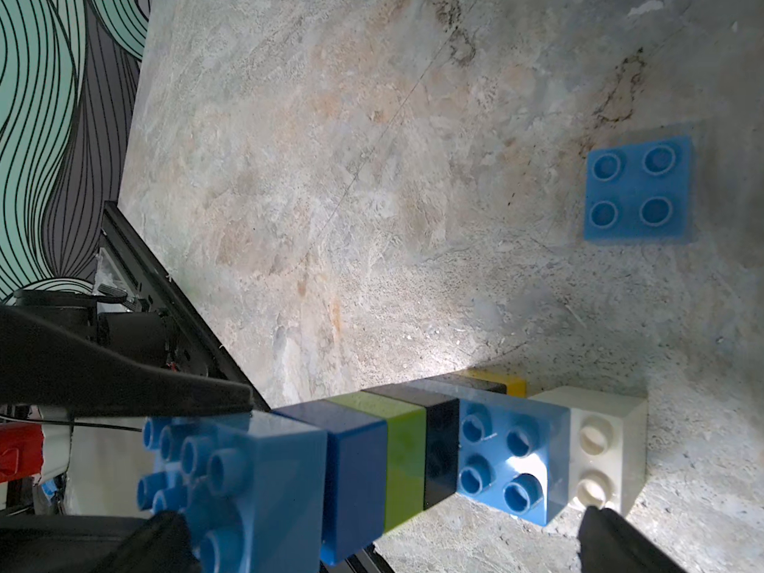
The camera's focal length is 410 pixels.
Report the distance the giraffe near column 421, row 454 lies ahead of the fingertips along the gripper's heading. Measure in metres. 0.031
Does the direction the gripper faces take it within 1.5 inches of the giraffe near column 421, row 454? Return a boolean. True
